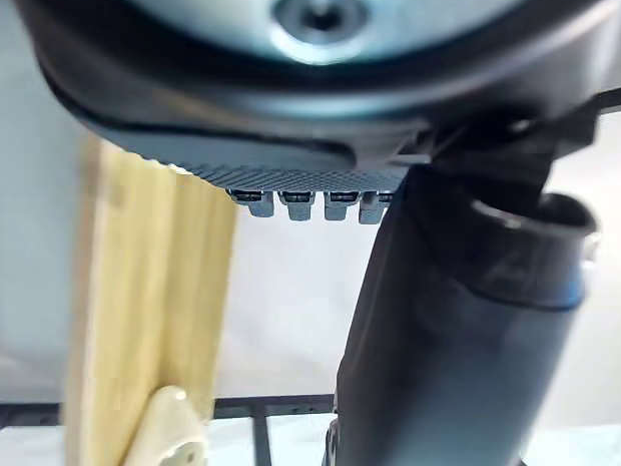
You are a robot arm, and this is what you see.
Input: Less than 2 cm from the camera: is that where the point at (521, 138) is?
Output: no
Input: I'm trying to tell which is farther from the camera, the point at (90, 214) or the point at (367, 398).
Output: That would be the point at (90, 214).
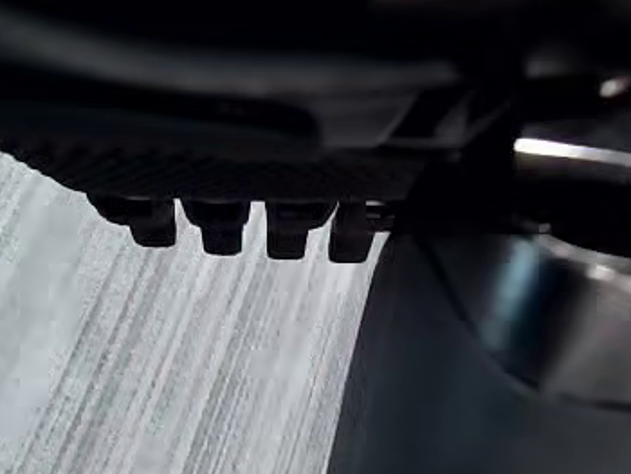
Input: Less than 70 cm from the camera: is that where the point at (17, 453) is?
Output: yes
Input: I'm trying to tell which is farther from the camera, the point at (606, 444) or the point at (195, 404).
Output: That would be the point at (195, 404).
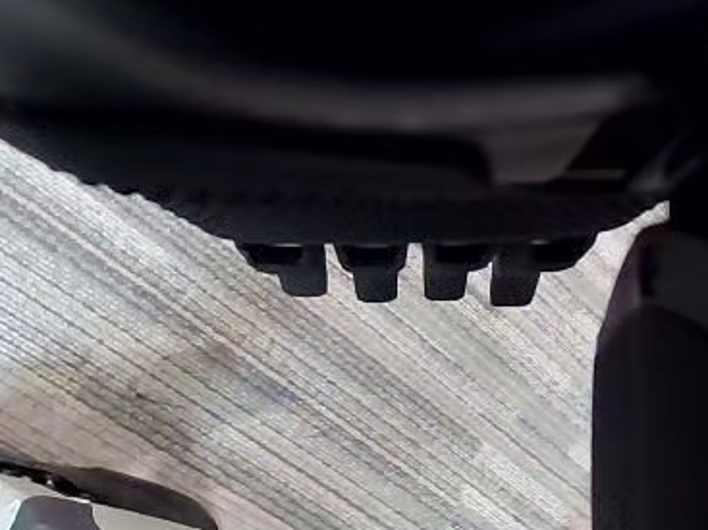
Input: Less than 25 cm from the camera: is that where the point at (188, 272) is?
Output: no
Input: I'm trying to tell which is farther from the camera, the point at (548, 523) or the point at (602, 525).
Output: That would be the point at (548, 523).
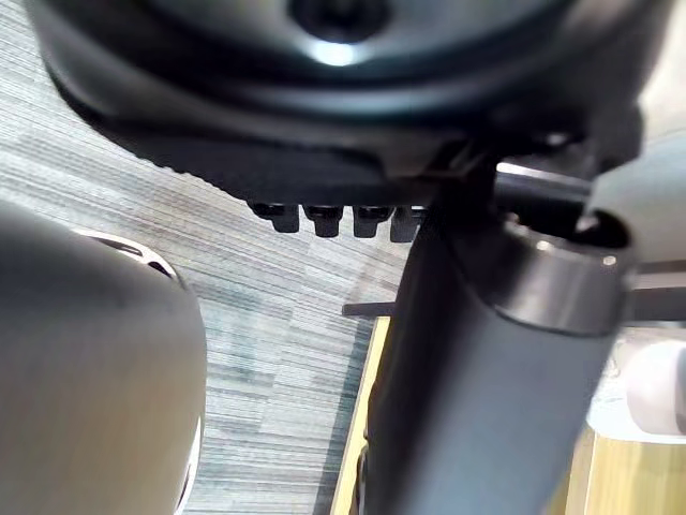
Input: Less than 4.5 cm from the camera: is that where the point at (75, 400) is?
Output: no
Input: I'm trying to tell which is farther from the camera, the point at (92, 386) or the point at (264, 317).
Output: That would be the point at (264, 317).
